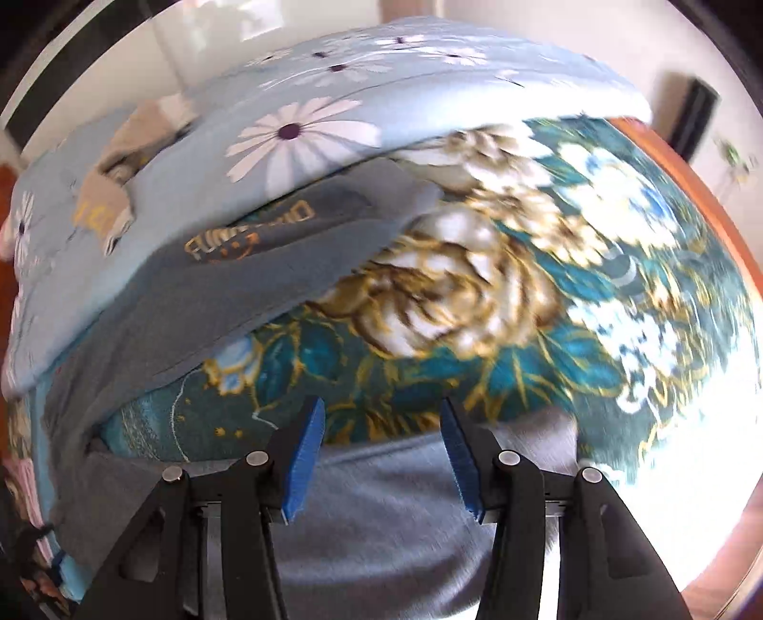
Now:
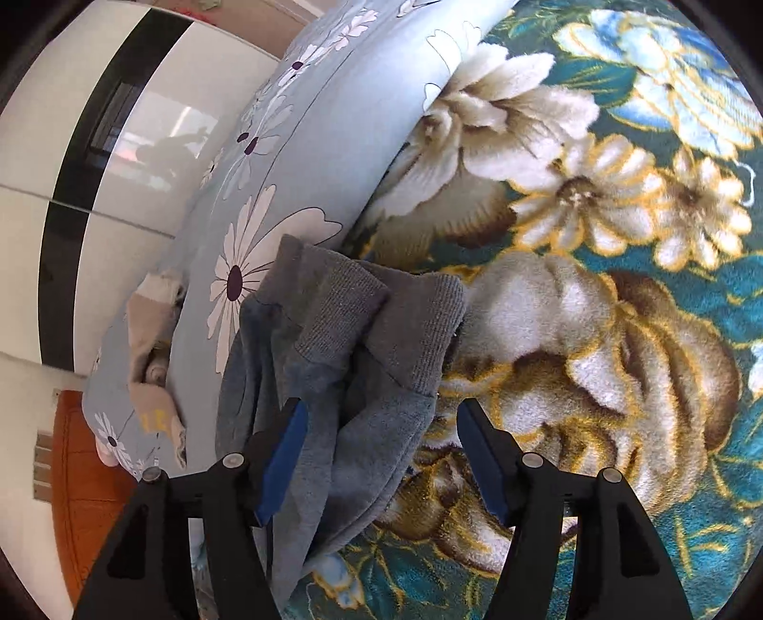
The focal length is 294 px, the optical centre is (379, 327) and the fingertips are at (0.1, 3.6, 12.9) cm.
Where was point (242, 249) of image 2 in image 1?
[307, 118]
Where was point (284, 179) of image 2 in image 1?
[369, 103]
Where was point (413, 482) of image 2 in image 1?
[352, 279]
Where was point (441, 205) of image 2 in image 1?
[441, 171]
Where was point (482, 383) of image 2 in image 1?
[420, 243]
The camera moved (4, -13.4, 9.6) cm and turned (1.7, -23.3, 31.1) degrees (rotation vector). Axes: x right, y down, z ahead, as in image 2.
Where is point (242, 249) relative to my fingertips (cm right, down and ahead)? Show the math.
In image 1: (307, 118)
Lens distortion: too large to triangulate
Estimated depth ≈ 24.4 cm
Right of the camera ≈ -12.8 cm
Down from the camera ≈ -7.2 cm
Offset = (right, down, depth) - fingertips = (-12.8, -7.2, 24.4) - (0.1, 3.6, 12.9) = (-12.9, -10.8, 11.5) cm
Would closing now pinch that exact spot? no
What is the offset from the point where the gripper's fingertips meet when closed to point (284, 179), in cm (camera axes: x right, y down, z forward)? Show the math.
In image 1: (369, 103)
Lens distortion: too large to triangulate
Estimated depth ≈ 21.2 cm
Right of the camera ≈ -7.9 cm
Down from the camera ≈ -12.2 cm
Offset = (right, down, depth) - fingertips = (-7.9, -12.2, 21.2) - (0.1, 3.6, 12.9) = (-8.0, -15.8, 8.3) cm
Would closing now pinch that exact spot? no
